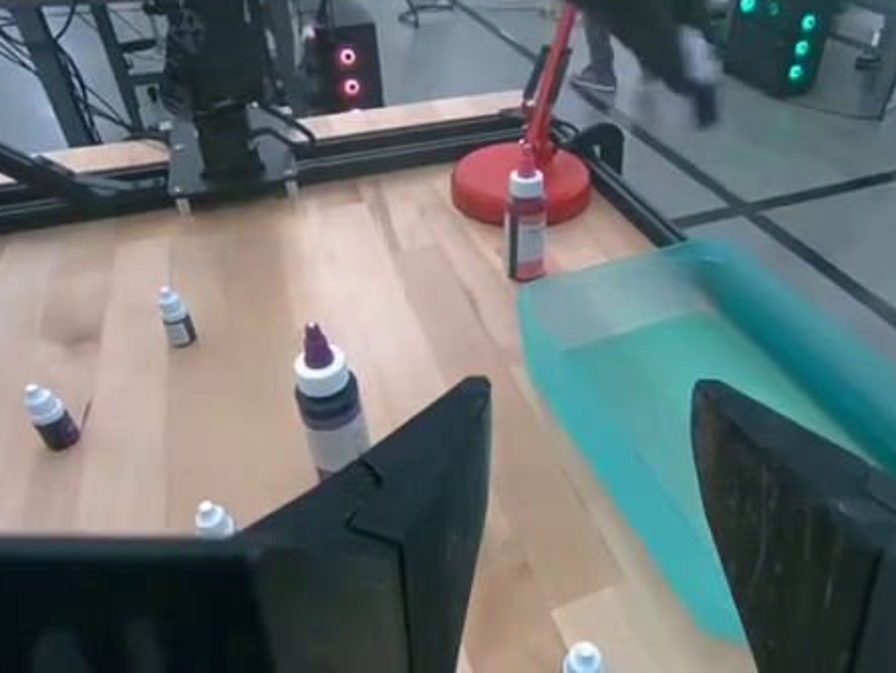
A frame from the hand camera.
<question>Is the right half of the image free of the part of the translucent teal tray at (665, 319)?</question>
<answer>No</answer>
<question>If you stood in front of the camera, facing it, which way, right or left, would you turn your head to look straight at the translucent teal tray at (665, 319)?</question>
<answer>Left</answer>
